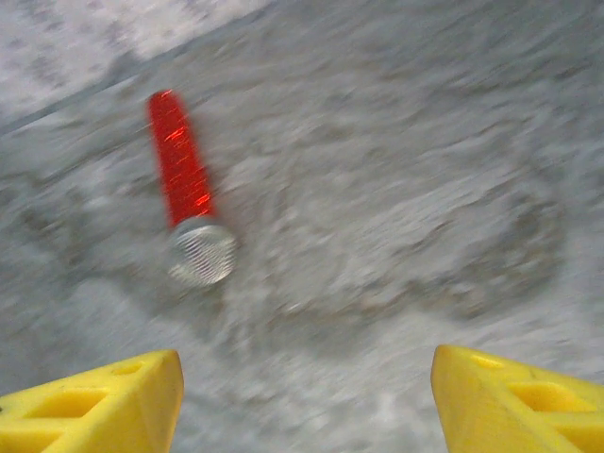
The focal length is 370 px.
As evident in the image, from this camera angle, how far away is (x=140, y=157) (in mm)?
411

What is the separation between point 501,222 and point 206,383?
243mm

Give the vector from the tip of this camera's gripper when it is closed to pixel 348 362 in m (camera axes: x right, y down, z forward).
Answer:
(0.029, 0.056, 0.154)

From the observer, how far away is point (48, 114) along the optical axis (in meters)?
0.51

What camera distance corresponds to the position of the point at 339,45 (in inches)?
15.47

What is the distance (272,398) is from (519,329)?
0.544 ft

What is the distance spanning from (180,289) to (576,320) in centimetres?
28.5

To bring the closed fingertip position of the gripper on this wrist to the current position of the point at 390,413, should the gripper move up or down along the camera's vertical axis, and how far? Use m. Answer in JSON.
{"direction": "down", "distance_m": 0.080}

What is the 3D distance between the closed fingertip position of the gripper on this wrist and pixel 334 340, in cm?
17.0

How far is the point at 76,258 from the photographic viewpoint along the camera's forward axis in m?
0.37

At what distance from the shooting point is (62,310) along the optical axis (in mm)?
346

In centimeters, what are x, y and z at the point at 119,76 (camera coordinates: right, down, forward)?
(-25.1, -20.5, 49.9)

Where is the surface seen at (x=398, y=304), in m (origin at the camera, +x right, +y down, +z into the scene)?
(0.066, 0.053, 0.254)

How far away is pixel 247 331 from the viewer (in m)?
0.28

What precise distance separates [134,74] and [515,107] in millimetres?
459

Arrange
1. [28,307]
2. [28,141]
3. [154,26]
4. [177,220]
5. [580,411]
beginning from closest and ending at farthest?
[580,411], [177,220], [28,307], [154,26], [28,141]

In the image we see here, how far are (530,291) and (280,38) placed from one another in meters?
0.37

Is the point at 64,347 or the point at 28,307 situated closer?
the point at 64,347

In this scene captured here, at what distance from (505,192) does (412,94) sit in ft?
0.41

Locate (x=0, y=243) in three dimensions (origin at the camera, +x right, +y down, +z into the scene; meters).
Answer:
(-0.348, 0.018, 0.419)

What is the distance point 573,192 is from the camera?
25.2 centimetres

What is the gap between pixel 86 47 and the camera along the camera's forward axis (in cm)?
46.3

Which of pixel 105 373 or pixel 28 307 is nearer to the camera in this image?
pixel 105 373

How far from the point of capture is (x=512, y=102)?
0.978 ft

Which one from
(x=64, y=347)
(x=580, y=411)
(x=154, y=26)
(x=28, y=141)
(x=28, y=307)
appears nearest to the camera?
(x=580, y=411)

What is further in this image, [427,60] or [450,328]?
[427,60]

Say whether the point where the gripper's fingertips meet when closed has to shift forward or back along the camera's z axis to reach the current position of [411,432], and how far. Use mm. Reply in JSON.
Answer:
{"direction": "forward", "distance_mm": 125}
